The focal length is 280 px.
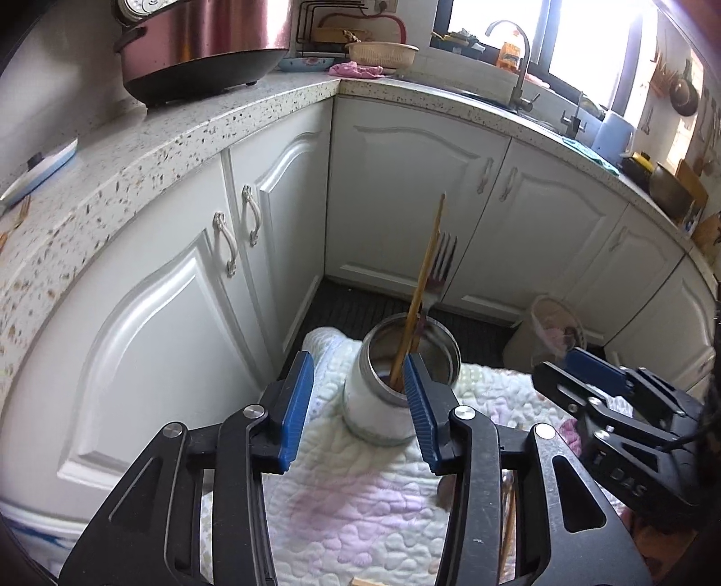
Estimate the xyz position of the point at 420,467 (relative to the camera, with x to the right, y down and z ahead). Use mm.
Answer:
(71, 191, 261)

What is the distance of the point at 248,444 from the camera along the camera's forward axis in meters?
0.06

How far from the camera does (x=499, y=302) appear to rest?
0.95 meters

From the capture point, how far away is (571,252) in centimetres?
70.2

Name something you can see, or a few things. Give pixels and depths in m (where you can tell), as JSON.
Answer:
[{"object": "speckled counter", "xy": [135, 158], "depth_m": 0.146}, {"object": "quilted cloth", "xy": [352, 505], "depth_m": 0.227}, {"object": "wooden chopstick", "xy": [424, 280], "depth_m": 0.227}, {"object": "pink rice cooker", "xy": [203, 45]}, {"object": "metal utensil holder", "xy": [397, 388]}]

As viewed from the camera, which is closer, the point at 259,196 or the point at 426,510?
the point at 426,510

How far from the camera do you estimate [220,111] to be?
9.10 inches

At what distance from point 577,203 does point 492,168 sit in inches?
11.46

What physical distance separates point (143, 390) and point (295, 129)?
1.572ft

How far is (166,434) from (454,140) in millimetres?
737

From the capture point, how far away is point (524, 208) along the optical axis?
660 mm

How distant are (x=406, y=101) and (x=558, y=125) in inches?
30.92

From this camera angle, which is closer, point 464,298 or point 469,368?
point 469,368

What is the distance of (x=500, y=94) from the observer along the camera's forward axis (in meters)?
0.82

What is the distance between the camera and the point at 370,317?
101.4 centimetres

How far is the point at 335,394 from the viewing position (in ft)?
1.03

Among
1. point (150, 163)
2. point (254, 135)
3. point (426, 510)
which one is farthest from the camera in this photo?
point (254, 135)

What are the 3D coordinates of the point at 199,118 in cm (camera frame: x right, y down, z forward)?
(-16.7, -18.8, 21.6)
